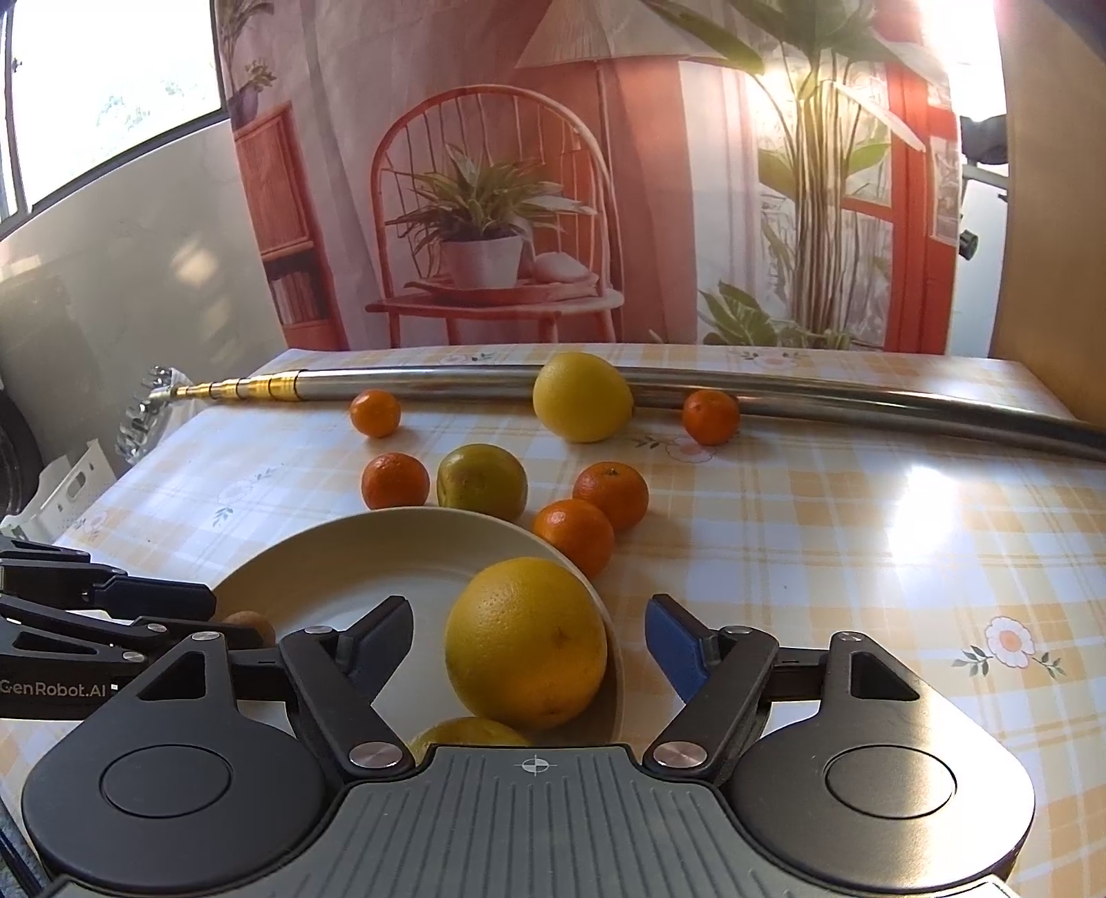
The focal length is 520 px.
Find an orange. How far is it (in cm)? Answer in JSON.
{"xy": [612, 488], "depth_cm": 24.2}
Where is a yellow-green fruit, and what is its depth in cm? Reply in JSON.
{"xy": [581, 397], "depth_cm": 30.0}
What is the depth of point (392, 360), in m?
0.514
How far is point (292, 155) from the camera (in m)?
0.728
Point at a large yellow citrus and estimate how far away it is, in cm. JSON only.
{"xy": [524, 628], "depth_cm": 12.8}
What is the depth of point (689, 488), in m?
0.276
